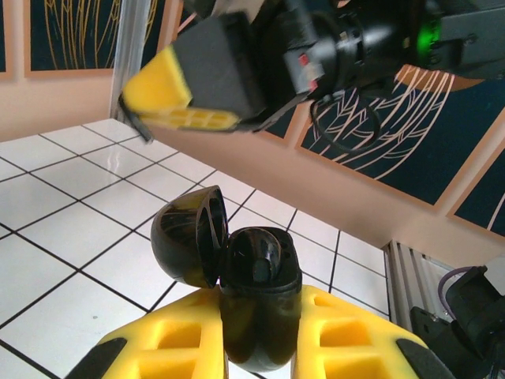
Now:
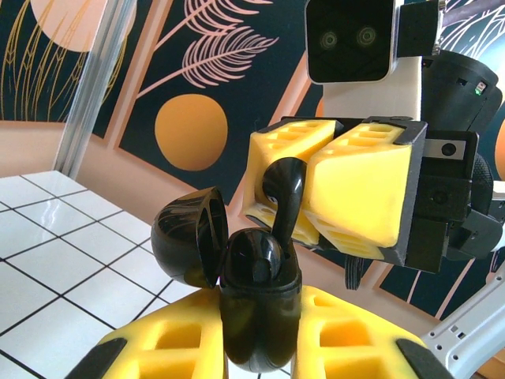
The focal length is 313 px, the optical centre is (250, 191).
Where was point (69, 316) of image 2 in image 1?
[143, 248]
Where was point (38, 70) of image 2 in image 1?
[78, 12]
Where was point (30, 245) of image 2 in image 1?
[100, 187]
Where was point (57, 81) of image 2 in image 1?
[98, 23]
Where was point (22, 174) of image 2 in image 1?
[83, 123]
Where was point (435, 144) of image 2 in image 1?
out of view
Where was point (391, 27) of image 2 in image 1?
out of view
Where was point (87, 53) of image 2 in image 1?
out of view
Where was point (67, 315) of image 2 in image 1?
[141, 248]
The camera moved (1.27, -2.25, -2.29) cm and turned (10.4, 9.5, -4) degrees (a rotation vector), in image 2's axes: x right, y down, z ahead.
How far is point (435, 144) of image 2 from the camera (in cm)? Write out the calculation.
In image 1: out of view, so can't triangulate
Estimated depth ≈ 14.9 cm
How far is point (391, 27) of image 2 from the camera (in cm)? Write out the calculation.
In image 1: out of view, so can't triangulate
Estimated depth ≈ 14.1 cm
